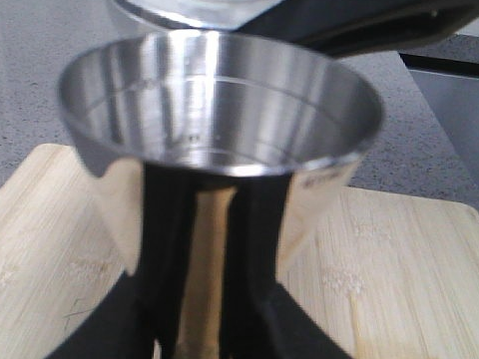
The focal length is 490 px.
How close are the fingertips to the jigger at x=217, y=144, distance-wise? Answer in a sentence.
The separation between the fingertips and the jigger at x=217, y=144 measures 40 mm.
